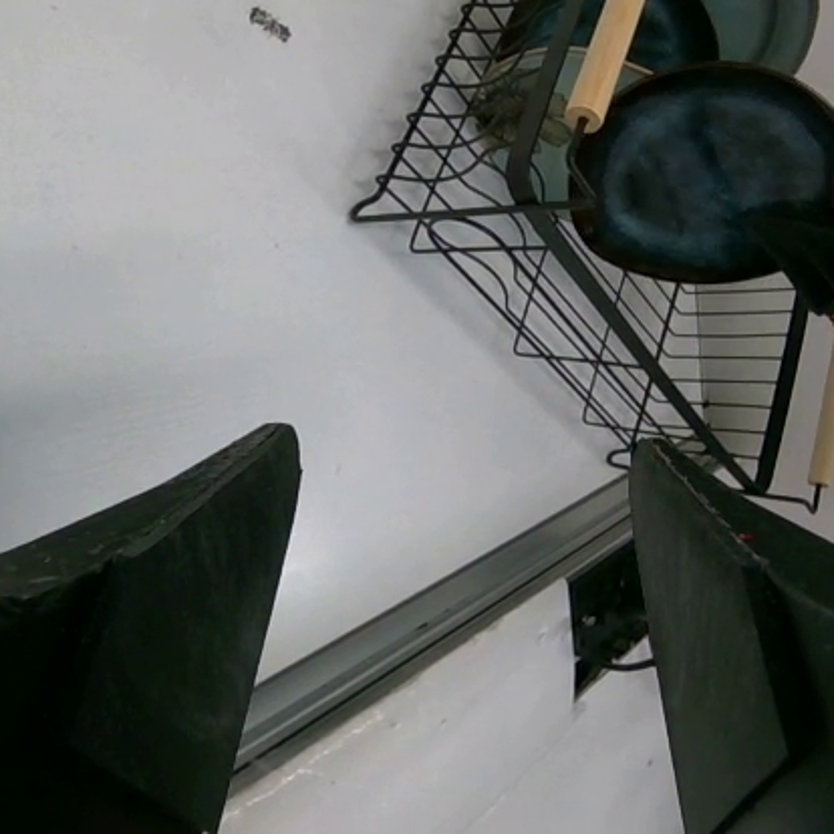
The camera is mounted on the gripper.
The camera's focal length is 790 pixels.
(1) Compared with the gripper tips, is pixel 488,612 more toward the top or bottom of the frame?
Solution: bottom
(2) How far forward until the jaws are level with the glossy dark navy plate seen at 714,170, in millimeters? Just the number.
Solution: 332
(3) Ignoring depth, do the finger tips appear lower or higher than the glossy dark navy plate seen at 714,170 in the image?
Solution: lower
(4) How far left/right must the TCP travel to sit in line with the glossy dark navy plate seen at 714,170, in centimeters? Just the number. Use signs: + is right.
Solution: +15
